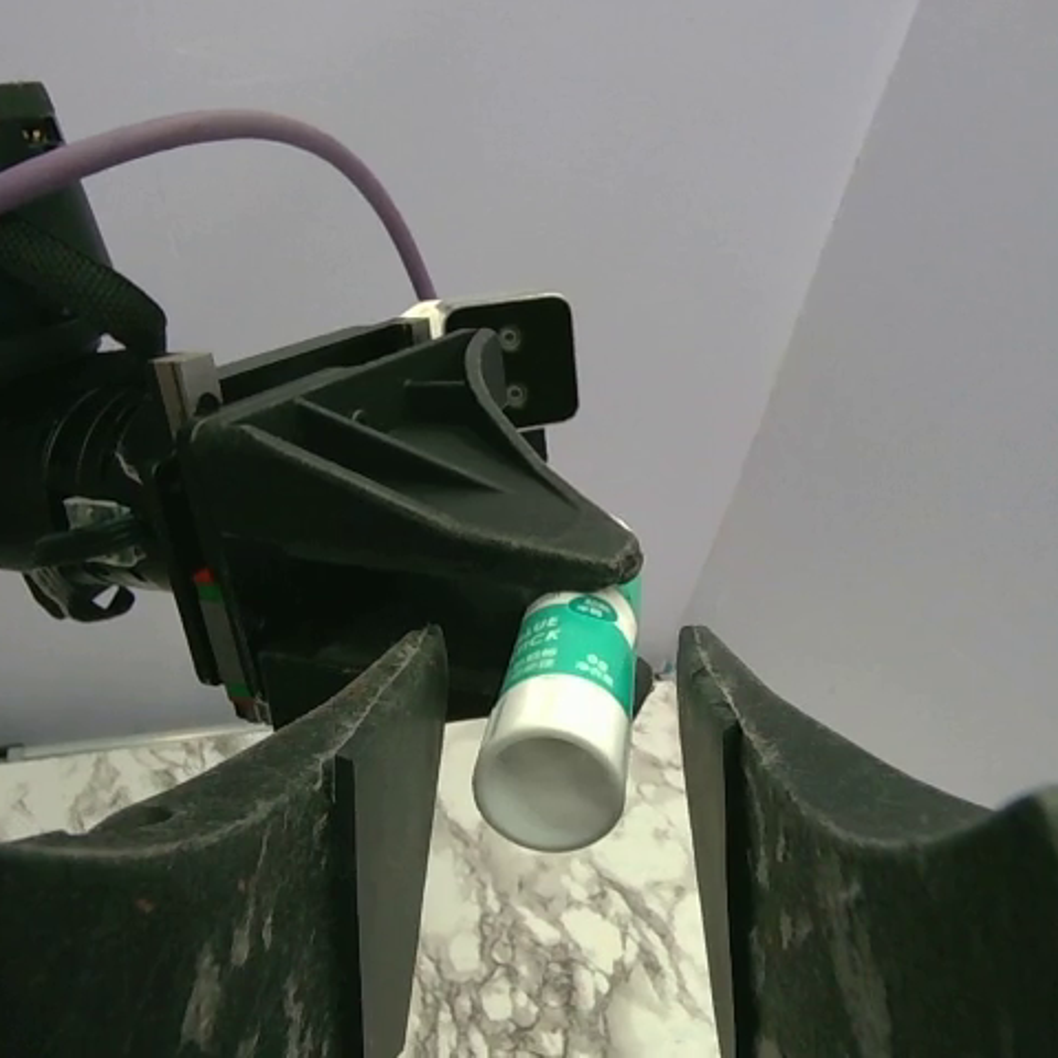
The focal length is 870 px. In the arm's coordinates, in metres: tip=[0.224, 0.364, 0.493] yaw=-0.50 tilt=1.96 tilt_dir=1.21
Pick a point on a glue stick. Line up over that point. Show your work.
Glue stick: pixel (552, 765)
Spot straight below the gripper: (561, 648)
Gap right in the picture ≈ -0.002 m
Gap up in the picture ≈ -0.040 m
Picture right, in the arm's axes = (cos(yaw), sin(yaw)) = (cos(-0.50), sin(-0.50)) = (0.878, -0.479)
Picture up, in the arm's axes = (-sin(yaw), cos(yaw)) = (0.479, 0.878)
Move = gap right · picture right + gap up · picture up = -0.002 · (0.878, -0.479) + (-0.040) · (0.479, 0.878) = (-0.021, -0.034) m
New position = tip + move = (0.224, 0.364) + (-0.021, -0.034) = (0.203, 0.330) m
Distance to move = √((-0.021)² + (-0.034)²) = 0.040 m
Lined up to begin with (within 0.02 m)? 0.040 ≥ 0.02, so no
